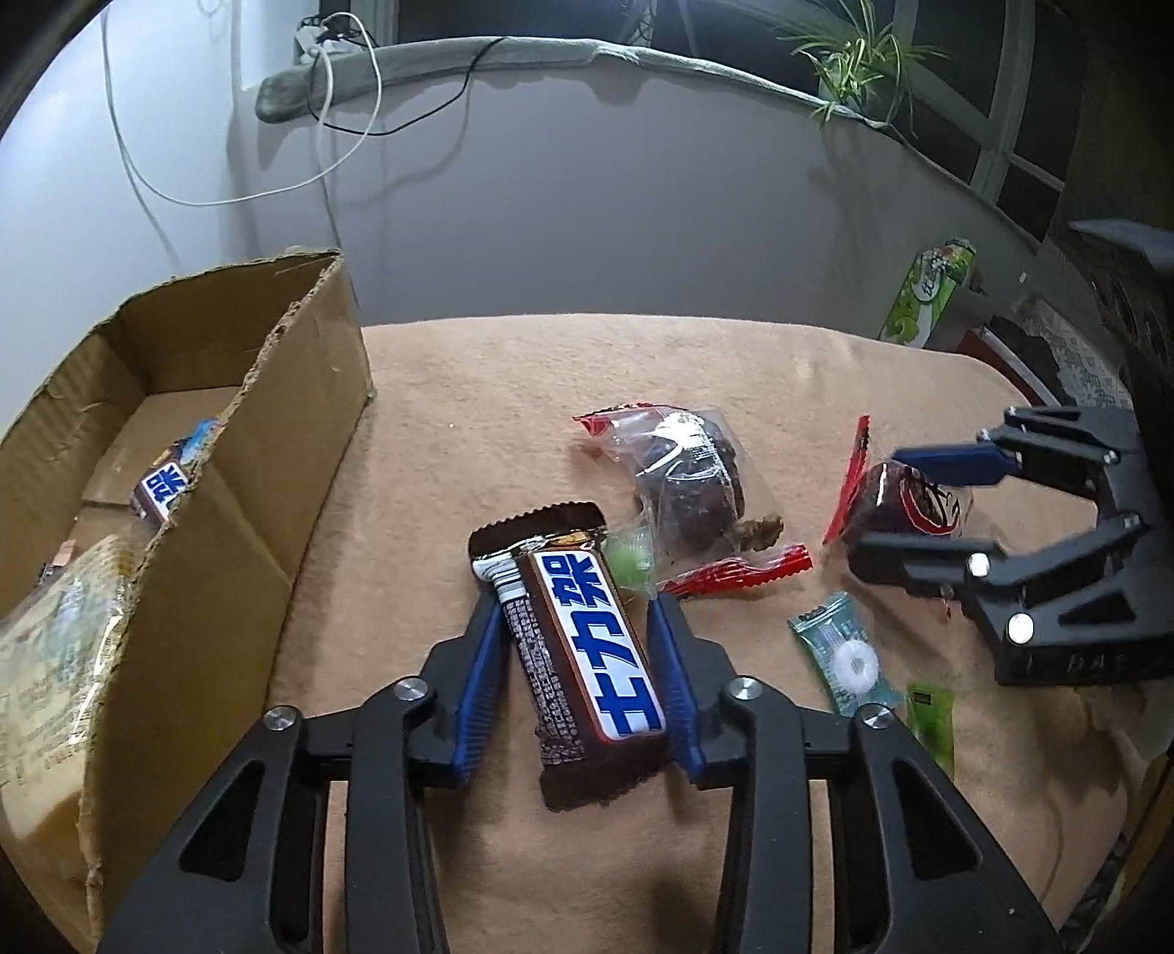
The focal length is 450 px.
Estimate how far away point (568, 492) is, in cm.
15.3
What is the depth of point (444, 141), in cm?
41.5
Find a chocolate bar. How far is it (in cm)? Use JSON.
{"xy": [601, 717], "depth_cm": 9.0}
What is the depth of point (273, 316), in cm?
14.7
